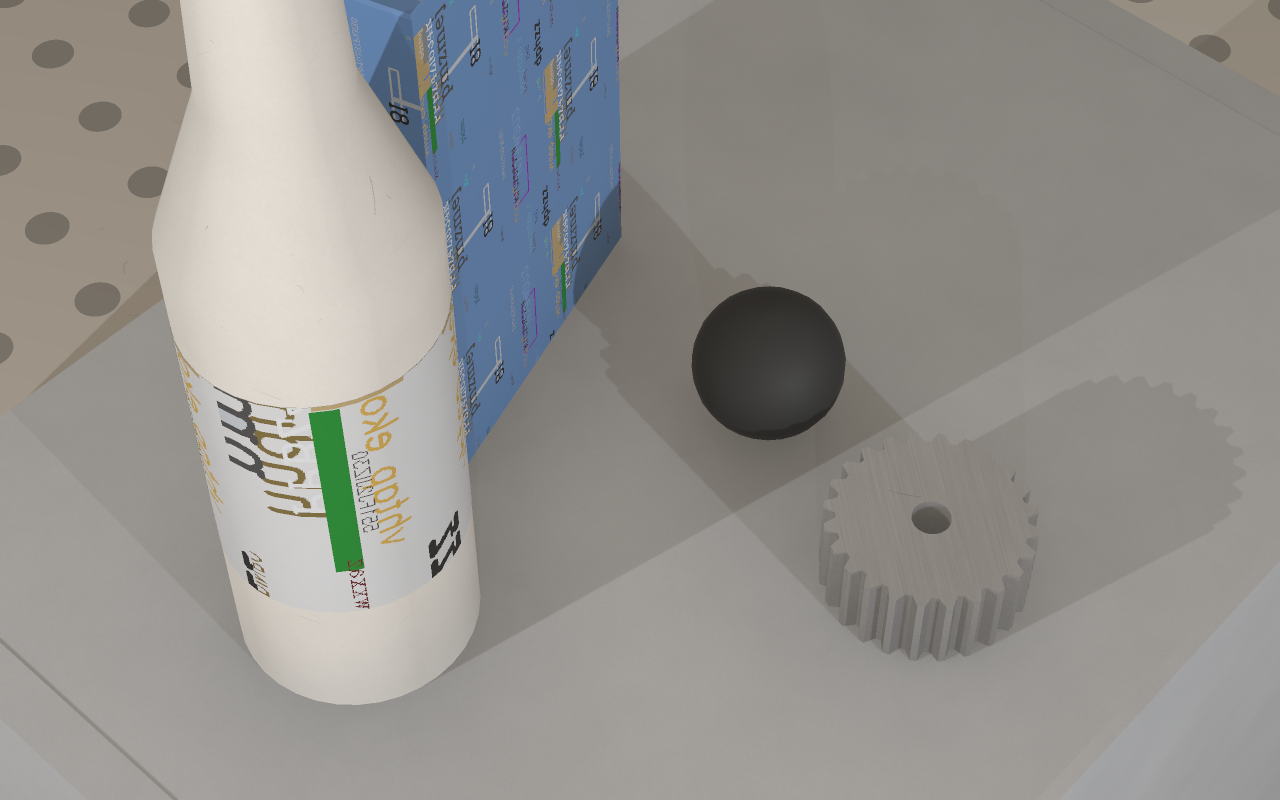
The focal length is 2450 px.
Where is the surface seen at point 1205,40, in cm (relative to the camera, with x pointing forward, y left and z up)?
(115.2, -26.6, 16.9)

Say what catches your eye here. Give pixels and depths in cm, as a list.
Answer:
- ball (768, 363): 61.5 cm

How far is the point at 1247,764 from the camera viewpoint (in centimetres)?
74.5

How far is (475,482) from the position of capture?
0.636 m

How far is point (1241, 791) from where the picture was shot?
2.505 ft

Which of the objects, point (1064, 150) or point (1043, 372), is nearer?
point (1043, 372)

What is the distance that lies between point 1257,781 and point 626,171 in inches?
11.10

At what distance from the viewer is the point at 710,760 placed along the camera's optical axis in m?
0.584

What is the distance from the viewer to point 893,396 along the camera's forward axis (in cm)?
65.3

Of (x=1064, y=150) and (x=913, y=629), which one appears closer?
(x=913, y=629)

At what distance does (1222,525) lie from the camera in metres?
0.626

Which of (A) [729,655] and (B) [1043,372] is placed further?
(B) [1043,372]

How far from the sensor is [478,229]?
588 millimetres

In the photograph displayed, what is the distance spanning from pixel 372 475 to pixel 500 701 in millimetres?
91

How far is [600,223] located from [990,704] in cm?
17.2

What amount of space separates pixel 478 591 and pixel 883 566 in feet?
0.329

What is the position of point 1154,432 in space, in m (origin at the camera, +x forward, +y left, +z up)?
(0.645, -0.135, -0.009)

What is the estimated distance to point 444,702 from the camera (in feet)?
1.948
